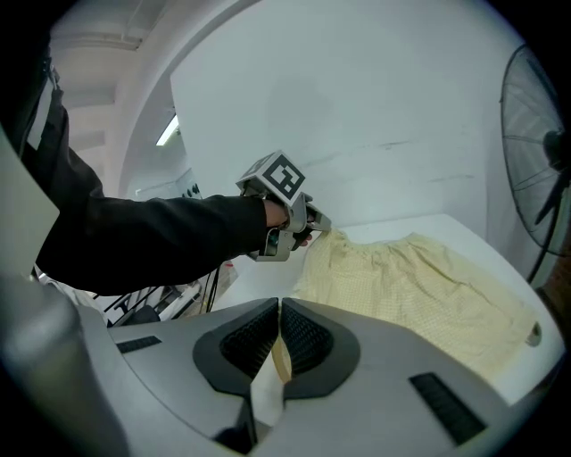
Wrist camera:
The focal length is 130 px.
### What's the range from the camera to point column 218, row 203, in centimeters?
15.6

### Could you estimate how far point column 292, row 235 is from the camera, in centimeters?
21.6

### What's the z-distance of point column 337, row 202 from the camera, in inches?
20.8

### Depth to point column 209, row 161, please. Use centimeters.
65.3

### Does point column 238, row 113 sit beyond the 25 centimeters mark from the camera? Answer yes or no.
yes

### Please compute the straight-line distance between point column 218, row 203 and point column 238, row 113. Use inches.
24.2

